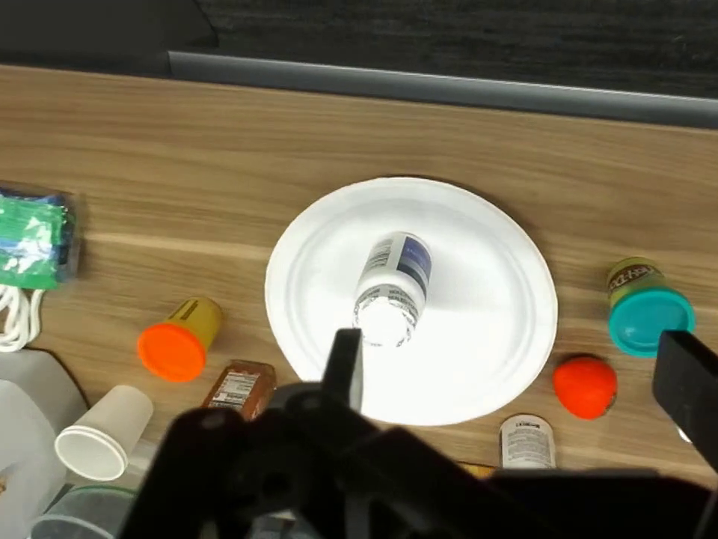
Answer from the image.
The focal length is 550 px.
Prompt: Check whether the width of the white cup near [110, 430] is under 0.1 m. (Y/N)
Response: Y

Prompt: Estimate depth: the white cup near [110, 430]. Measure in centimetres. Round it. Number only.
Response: 47

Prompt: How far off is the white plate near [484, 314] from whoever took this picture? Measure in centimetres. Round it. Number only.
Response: 42

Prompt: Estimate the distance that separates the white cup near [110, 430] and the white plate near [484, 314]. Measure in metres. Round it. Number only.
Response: 0.33

